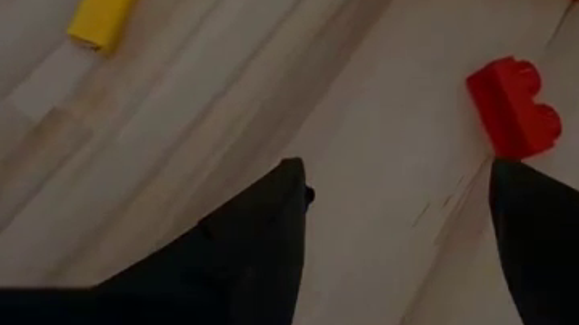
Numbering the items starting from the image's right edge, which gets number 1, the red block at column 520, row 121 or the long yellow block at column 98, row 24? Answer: The red block
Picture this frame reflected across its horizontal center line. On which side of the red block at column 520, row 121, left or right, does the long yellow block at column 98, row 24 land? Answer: Left
